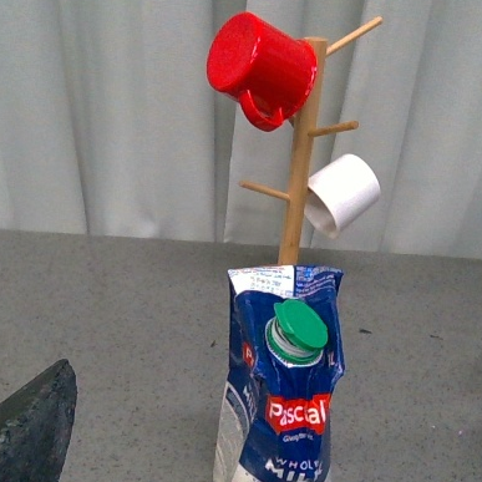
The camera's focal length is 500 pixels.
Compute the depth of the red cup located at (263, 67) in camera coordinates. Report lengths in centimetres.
40.3
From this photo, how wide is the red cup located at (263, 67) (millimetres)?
94
